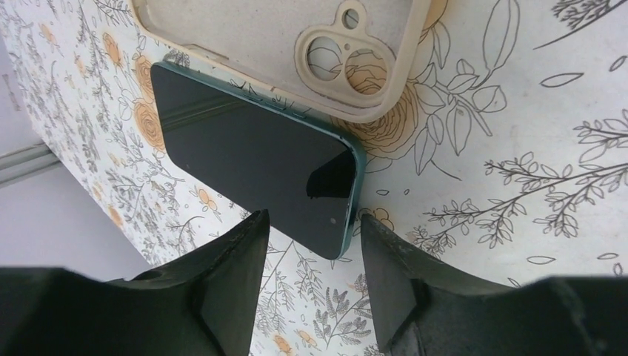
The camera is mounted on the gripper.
Q1. Quick check: the phone at (280, 161) or the beige case at (304, 47), which is closer to the claw? Answer in a sentence.
A1. Between the phone at (280, 161) and the beige case at (304, 47), the closer to the fingers is the phone.

